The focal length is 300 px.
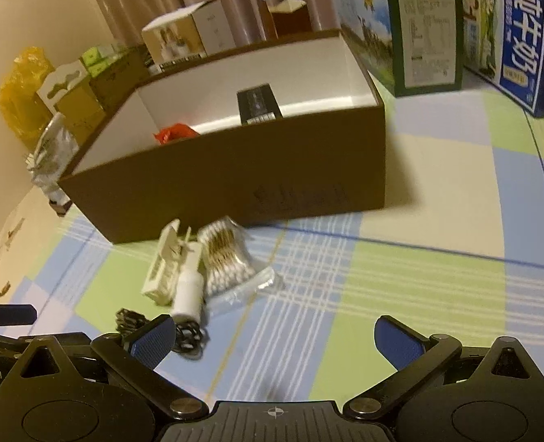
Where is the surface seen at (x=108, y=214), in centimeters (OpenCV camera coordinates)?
(-19.1, -1.1, 32.3)

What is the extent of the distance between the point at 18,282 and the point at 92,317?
93.7cm

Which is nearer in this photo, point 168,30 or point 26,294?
point 26,294

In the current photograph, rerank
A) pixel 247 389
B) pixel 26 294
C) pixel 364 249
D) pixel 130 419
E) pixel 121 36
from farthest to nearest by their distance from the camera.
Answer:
pixel 121 36, pixel 26 294, pixel 364 249, pixel 247 389, pixel 130 419

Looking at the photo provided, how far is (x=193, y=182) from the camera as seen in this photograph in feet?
0.920

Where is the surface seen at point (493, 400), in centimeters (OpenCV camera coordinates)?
(5.0, 3.9, 4.6)

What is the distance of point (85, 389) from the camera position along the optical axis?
5.3 centimetres

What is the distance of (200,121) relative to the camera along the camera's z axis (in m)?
0.499

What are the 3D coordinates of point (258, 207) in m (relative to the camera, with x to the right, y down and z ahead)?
(-0.013, -0.014, 0.303)

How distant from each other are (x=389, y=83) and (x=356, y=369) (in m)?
0.414

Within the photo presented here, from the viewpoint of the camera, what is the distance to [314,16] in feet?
3.887

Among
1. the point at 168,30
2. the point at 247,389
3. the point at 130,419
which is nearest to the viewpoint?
the point at 130,419

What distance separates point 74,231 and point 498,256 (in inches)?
22.41

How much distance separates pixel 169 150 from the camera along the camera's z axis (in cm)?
25.3

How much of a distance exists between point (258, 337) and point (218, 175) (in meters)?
0.147

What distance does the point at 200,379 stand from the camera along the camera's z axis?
0.227 meters

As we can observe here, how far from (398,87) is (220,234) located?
0.348 m

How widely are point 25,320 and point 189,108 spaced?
405mm

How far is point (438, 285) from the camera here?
0.228 meters

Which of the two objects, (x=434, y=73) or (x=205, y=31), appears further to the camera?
(x=205, y=31)

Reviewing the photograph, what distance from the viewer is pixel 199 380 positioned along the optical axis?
226 millimetres

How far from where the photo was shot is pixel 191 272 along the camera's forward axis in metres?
0.280
